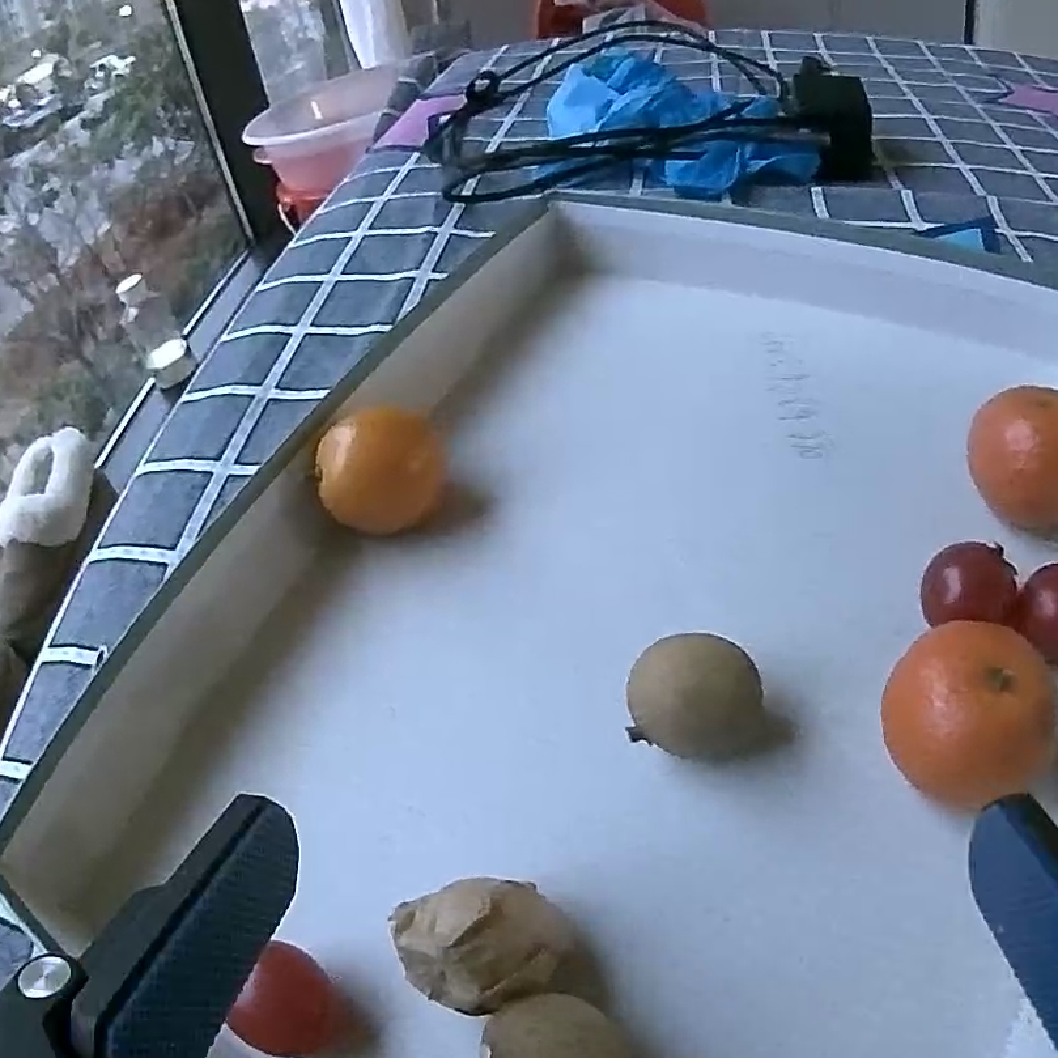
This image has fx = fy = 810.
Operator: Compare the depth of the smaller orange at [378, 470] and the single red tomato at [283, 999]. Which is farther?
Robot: The smaller orange, by depth.
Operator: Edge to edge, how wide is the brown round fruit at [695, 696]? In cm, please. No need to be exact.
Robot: About 3 cm, judging by the image.
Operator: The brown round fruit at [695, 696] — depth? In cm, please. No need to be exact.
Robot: The brown round fruit at [695, 696] sits about 15 cm away.
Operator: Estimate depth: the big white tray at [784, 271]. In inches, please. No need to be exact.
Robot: Roughly 11 in from the viewpoint.
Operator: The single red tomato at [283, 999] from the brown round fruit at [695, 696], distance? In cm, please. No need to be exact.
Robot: Around 10 cm.
